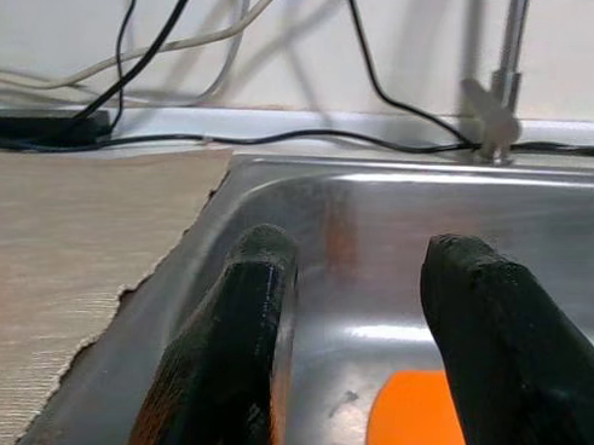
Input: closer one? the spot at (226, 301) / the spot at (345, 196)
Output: spot at (226, 301)
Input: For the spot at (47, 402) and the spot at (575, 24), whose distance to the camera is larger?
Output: spot at (575, 24)
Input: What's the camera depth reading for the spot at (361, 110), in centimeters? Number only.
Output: 53.0
